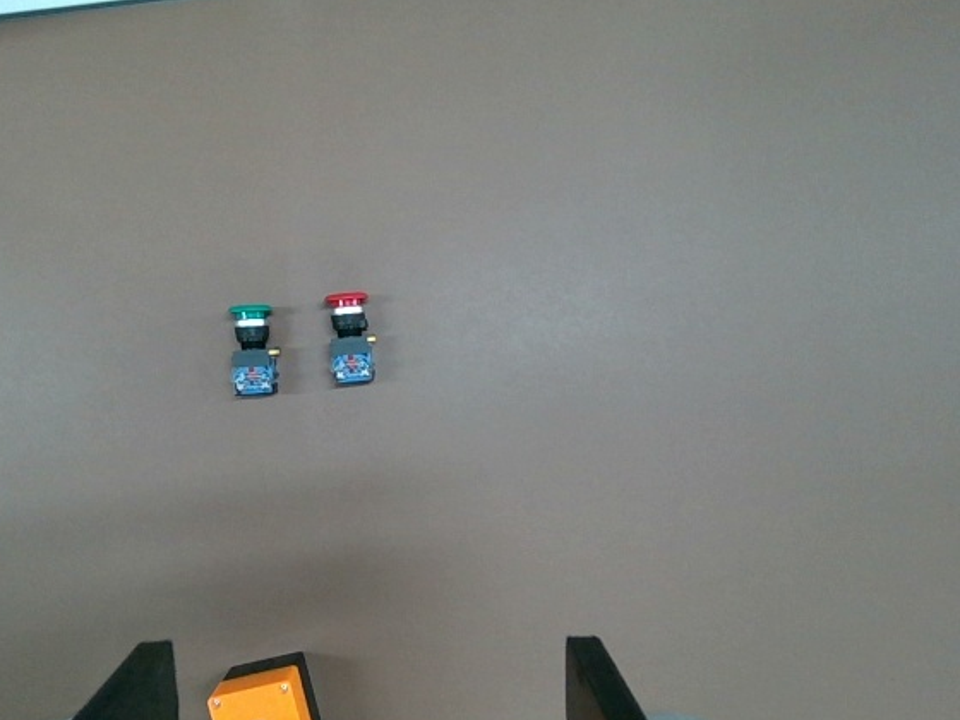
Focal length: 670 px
Which direction along each gripper axis, and how far, to get the fingertips on the orange box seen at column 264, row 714 in centimeters?
11.2 centimetres to the left / 23.9 centimetres down / 36.4 centimetres forward.
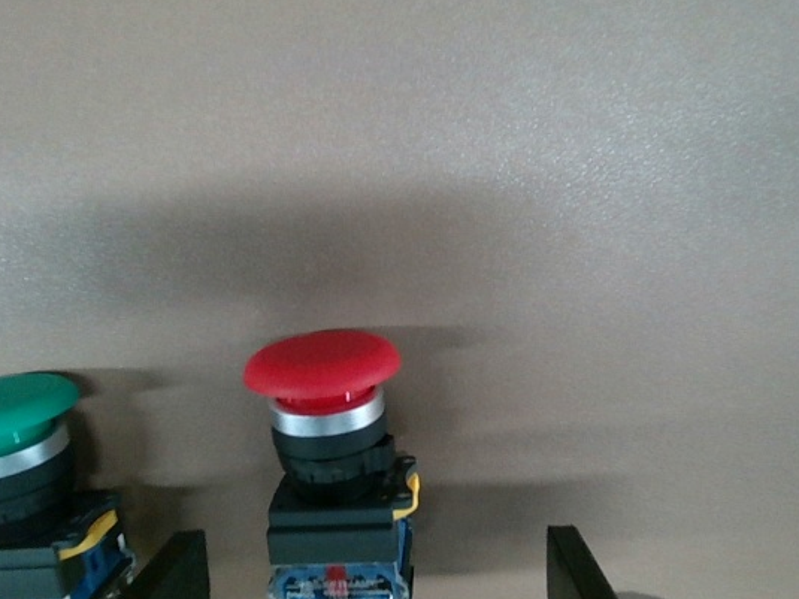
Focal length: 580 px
Which direction along each gripper axis, and how far, to get the fingertips on the red button in centimeters?
1.2 centimetres to the left / 5.1 centimetres up / 1.4 centimetres back.
